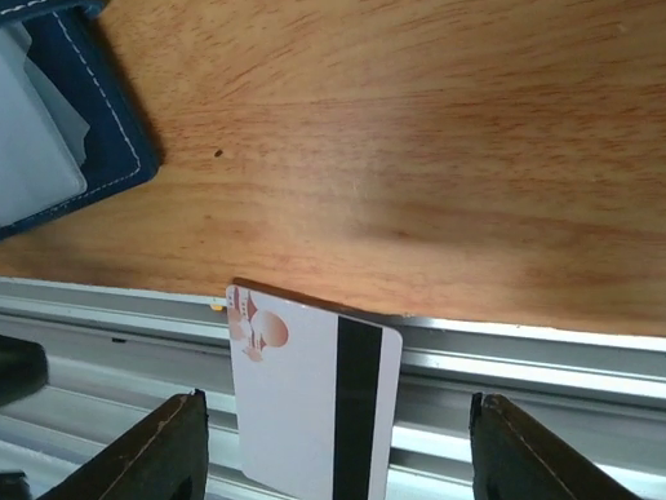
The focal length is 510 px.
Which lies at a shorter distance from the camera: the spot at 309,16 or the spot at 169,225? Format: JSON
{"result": "spot at 309,16"}
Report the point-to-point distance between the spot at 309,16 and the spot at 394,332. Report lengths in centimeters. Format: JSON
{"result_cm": 7.8}
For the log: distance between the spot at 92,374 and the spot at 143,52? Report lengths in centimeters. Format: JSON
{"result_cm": 13.9}
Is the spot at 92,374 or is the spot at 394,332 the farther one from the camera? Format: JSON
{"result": "spot at 92,374"}
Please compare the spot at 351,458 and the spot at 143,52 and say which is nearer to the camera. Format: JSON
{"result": "spot at 143,52"}
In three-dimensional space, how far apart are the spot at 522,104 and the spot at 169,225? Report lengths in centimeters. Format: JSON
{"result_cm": 10.2}
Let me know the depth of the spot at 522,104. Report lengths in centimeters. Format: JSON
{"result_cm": 9.7}
